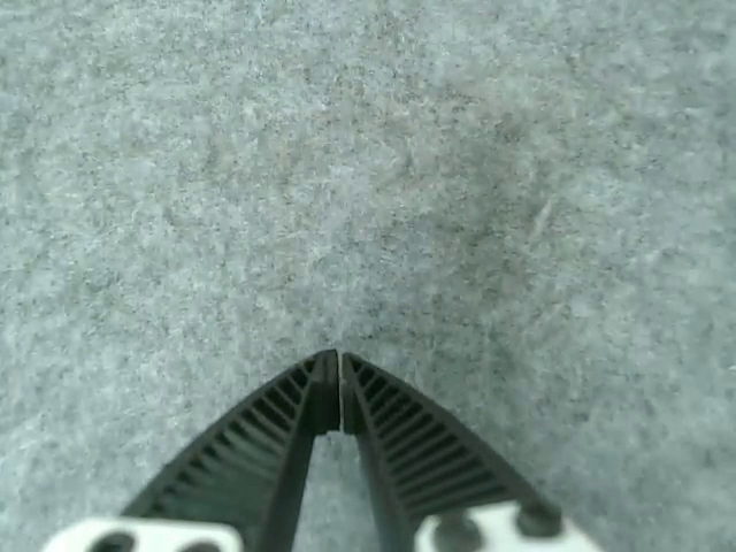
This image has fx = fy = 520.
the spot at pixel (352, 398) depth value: 119 millimetres
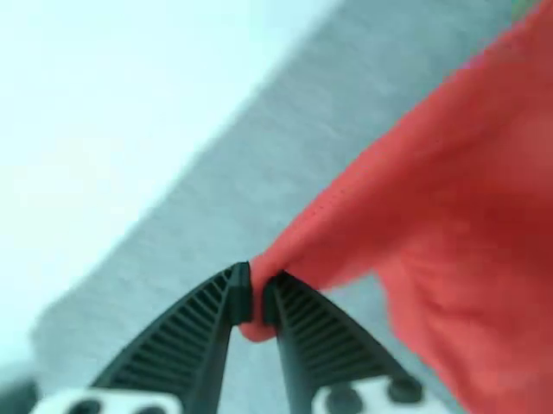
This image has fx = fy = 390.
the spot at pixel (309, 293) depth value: 114 millimetres
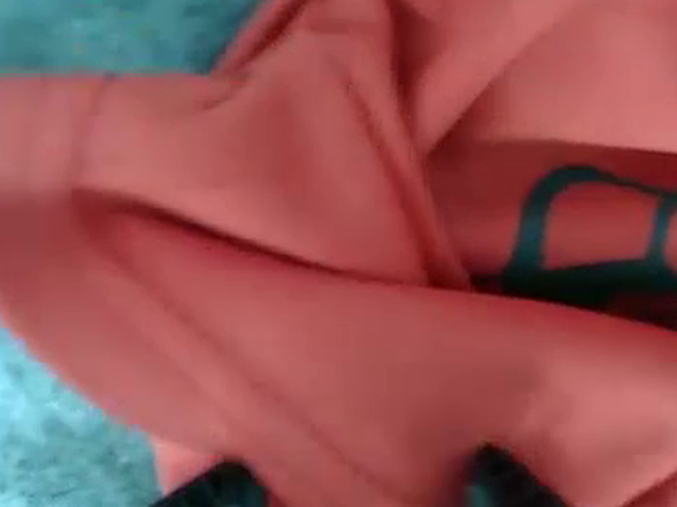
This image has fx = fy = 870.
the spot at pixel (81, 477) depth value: 160 millimetres
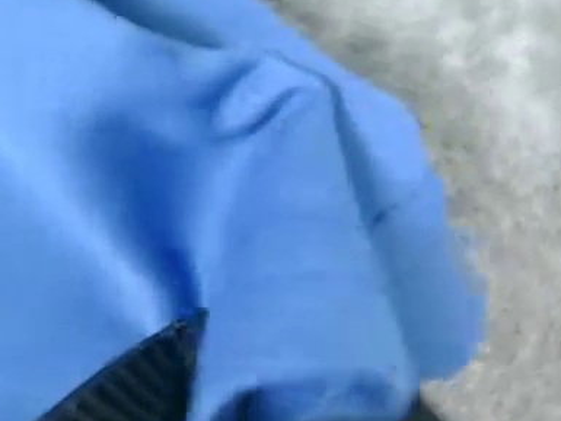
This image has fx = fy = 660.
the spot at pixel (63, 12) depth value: 104 millimetres
